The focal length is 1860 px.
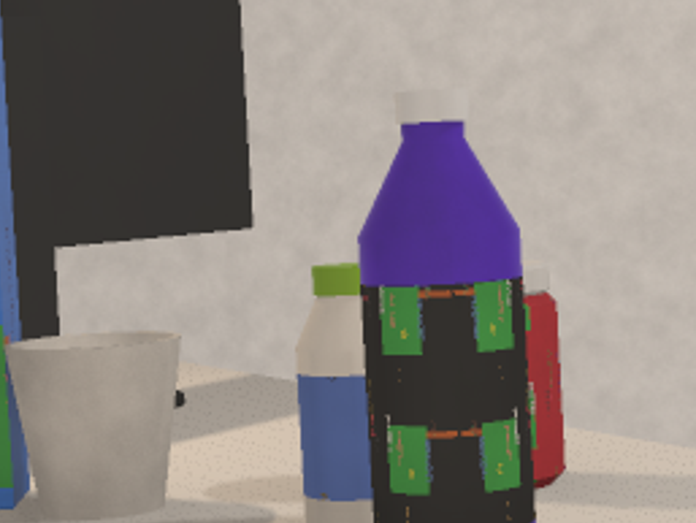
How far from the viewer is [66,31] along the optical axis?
1343 millimetres

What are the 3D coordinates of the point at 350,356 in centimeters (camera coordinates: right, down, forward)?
(0.1, 4.2, 83.2)

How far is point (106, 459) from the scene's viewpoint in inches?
35.27

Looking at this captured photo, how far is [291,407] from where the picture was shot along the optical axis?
1.288 m

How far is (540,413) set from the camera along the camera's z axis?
0.920 meters

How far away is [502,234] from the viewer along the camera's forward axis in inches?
29.51

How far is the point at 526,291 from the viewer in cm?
91.8

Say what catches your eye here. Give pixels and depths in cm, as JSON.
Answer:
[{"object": "bottle", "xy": [445, 356], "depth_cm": 74.2}, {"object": "cup", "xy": [98, 418], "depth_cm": 89.1}]

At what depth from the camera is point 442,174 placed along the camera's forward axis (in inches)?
29.55

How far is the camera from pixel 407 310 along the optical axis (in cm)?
74.4
